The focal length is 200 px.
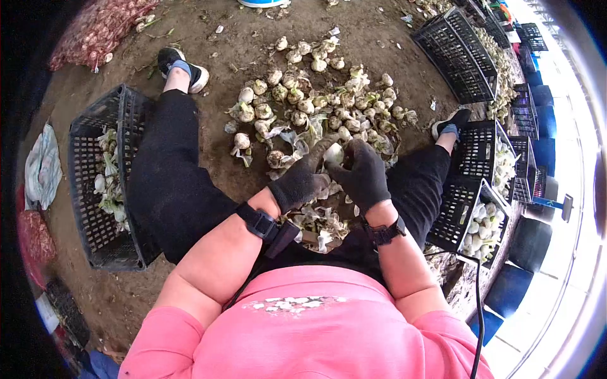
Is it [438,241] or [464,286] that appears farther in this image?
[464,286]

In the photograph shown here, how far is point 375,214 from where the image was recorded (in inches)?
12.17

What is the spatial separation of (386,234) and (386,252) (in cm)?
3.5

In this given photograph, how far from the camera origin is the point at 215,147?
509 mm

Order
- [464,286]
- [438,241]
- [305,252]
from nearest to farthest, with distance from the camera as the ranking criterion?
[305,252], [438,241], [464,286]

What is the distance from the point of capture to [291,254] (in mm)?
337

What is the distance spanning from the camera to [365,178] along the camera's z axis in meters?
0.320

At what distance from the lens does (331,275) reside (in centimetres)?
28.3

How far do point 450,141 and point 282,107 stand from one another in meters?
0.620

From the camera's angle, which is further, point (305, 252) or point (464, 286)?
point (464, 286)

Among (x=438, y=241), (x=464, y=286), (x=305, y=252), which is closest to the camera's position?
(x=305, y=252)

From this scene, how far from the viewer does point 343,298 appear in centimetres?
21.1

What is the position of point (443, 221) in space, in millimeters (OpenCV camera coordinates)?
(493, 98, 611)

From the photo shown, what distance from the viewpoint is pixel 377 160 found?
312 mm

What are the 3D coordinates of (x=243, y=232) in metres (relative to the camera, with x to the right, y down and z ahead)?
(-0.100, 0.054, 0.266)

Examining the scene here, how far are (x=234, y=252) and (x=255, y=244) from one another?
3.5 centimetres

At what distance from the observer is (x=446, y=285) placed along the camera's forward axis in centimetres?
84.8

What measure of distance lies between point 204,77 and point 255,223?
0.468 m

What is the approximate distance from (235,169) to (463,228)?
0.758m

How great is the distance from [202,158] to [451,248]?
0.844 meters

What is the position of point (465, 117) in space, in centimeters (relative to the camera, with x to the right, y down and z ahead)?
(66.5, -34.0, 60.1)

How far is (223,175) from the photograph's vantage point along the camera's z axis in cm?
52.9
